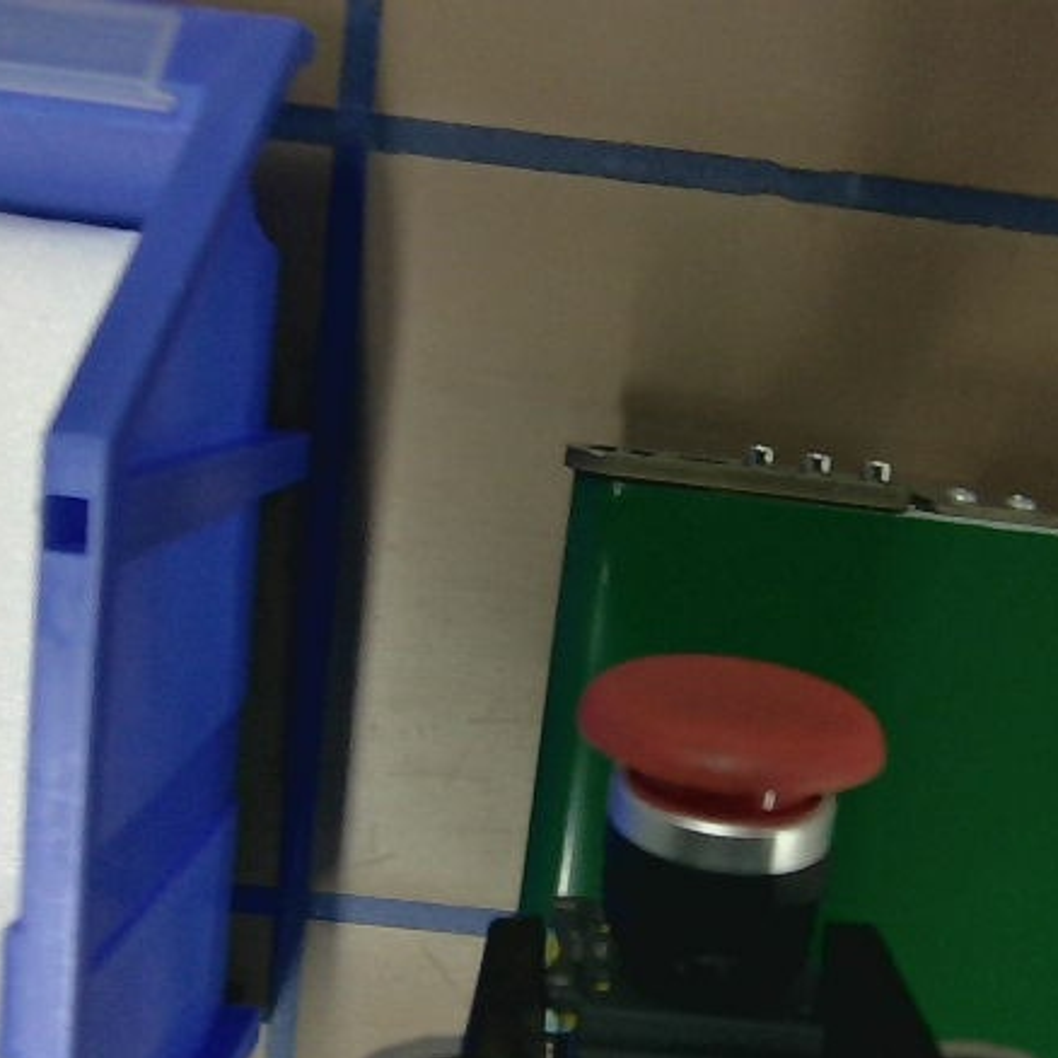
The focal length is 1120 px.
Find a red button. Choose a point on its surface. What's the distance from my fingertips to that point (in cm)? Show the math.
Where the fingertips would meet: at (699, 986), depth ≈ 16.0 cm
Red button: at (747, 735), depth ≈ 13.1 cm
Ahead = object depth − fingertip depth = 13.1 − 16.0 = -2.9 cm
Right of the fingertips ≈ 0.3 cm
Down from the fingertips ≈ -4.0 cm
Straight-line distance = √(ahead² + right² + down²) = √((-2.9)² + 0.3² + (-4.0)²) = 4.9 cm
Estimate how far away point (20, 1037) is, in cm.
22.2
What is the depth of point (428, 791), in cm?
35.7
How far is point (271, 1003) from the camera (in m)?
0.373
